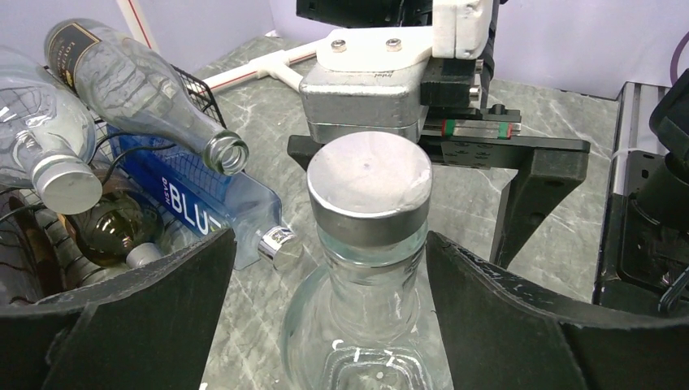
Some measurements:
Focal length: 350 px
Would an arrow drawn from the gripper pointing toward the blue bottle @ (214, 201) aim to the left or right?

left

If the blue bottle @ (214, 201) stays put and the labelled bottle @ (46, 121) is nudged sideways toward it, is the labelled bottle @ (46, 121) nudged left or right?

right

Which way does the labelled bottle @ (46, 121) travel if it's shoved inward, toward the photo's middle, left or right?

right

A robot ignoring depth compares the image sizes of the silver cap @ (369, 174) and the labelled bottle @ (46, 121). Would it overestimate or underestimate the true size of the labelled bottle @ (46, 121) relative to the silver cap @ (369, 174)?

underestimate

